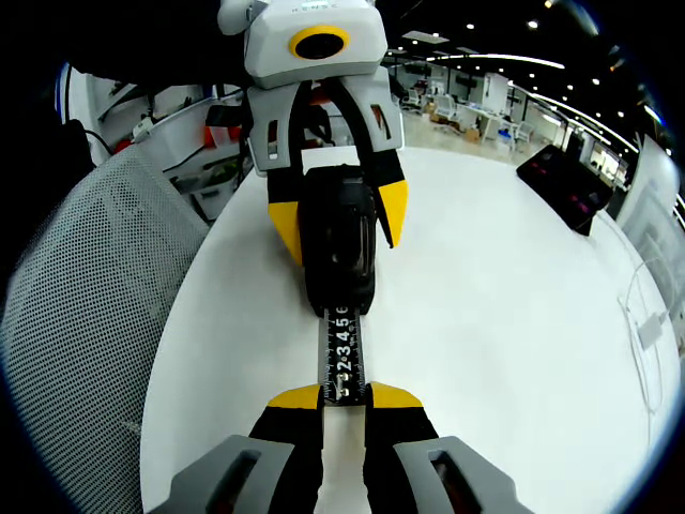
As far as I can tell, the tape measure at (337, 241) is 0.128m from the camera.
Looking through the camera, the surface at (271, 273) is about 0.200m away.
In this photo, of the surface at (497, 214) and the surface at (528, 196), the more distant one is the surface at (528, 196).
Measured from the camera, the surface at (389, 148) is 0.131m away.
Going straight from the surface at (528, 196) to the tape measure at (337, 241) covers 0.424m.
